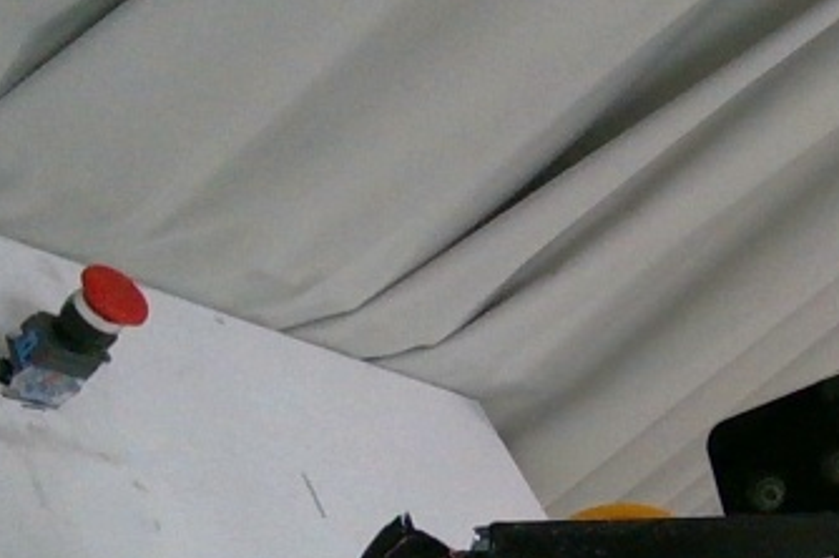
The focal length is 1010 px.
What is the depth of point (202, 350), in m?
0.68
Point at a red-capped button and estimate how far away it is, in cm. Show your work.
Location: (111, 292)
Edge pixels: (86, 268), (141, 323)
Size in pixels = sqrt((141 - 86)^2 + (323 - 268)^2) = 78 px
Physical size: about 3.7 cm
Distance = focal length * physical size / size in pixels = 1010 * 3.7 / 78 = 47.9 cm
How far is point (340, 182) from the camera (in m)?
0.67
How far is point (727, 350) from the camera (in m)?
1.05
